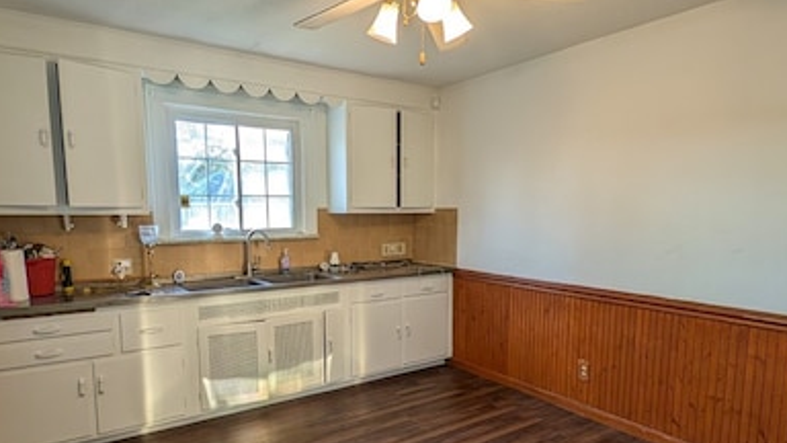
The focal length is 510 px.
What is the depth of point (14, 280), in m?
2.725
